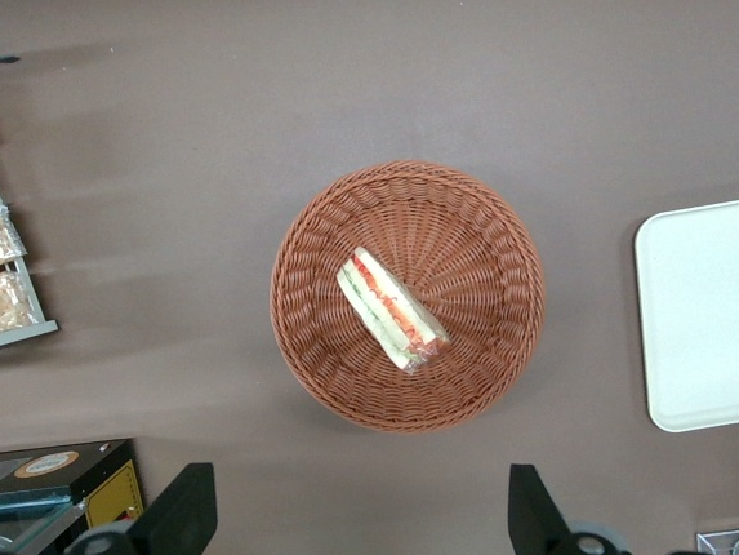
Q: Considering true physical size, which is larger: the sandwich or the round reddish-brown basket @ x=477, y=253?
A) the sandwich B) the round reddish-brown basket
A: B) the round reddish-brown basket
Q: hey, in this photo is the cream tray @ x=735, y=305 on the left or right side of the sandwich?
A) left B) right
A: B) right
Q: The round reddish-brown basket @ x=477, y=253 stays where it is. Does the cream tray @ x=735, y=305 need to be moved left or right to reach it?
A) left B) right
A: A) left
